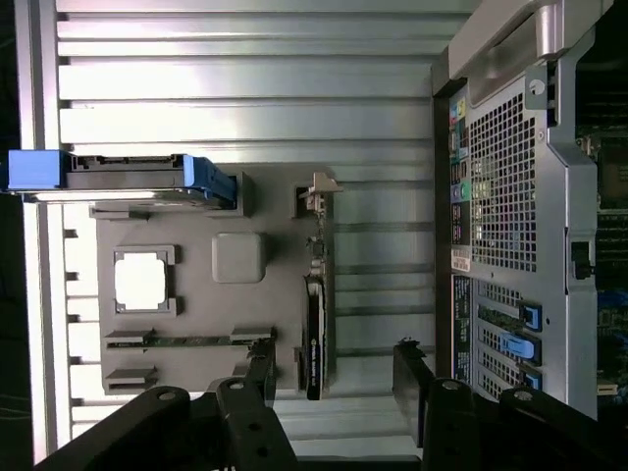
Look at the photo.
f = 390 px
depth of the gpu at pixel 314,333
approximately 11.2 inches

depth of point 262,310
approximately 14.1 inches

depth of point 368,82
approximately 14.2 inches

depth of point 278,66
approximately 14.1 inches

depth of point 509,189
approximately 10.0 inches

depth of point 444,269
approximately 13.9 inches

